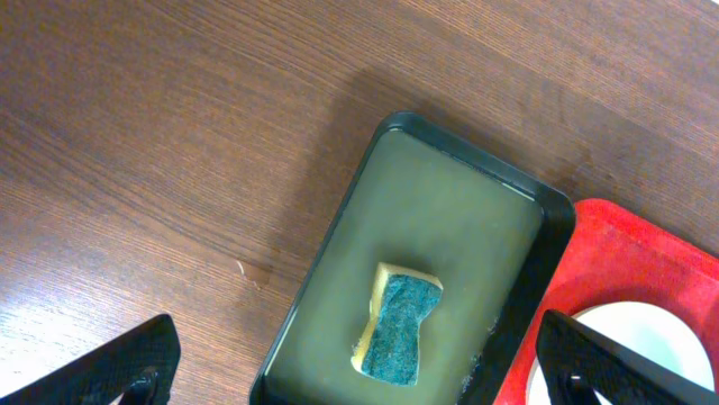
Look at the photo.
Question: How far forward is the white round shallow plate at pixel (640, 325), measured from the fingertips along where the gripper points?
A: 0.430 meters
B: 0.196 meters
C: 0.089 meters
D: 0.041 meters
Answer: B

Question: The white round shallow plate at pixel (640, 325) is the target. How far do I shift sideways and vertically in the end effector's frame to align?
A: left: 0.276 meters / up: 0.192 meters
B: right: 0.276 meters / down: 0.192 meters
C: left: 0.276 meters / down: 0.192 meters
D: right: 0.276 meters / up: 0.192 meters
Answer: B

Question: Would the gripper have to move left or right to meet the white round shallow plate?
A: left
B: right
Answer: B

